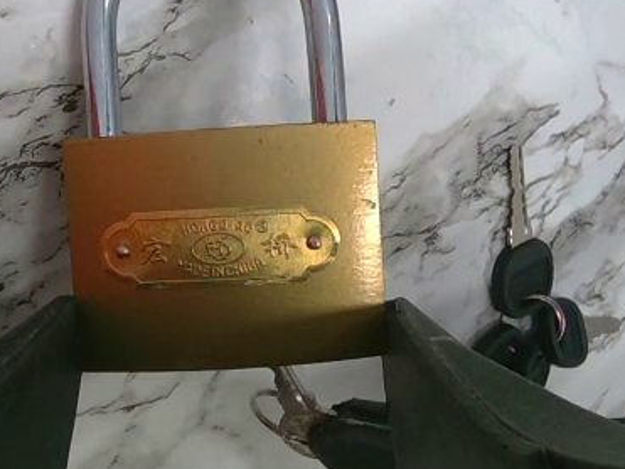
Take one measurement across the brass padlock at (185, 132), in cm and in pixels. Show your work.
Physical span ≈ 5.8 cm
Opposite edges: (86, 138), (370, 122)
Span in the image = √((370 − 86)² + (138 − 122)²) = 284 px
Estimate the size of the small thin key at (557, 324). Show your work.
Physical span ≈ 2.7 cm
Opposite edges: (551, 298), (567, 367)
Span in the image = √((567 − 551)² + (367 − 298)²) = 71 px
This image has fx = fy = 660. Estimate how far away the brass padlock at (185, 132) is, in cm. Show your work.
Depth = focal length × physical span / span in the image = 660 × 5.8 / 284 = 13.5 cm
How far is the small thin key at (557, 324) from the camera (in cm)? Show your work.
Depth = focal length × physical span / span in the image = 660 × 2.7 / 71 = 25.1 cm
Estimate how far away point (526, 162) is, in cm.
22.9
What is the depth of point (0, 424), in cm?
9.6
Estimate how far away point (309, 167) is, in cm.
13.5
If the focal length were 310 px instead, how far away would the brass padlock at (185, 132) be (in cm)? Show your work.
Depth = focal length × physical span / span in the image = 310 × 5.8 / 284 = 6.3 cm
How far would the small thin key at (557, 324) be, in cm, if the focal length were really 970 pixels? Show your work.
Depth = focal length × physical span / span in the image = 970 × 2.7 / 71 = 36.9 cm
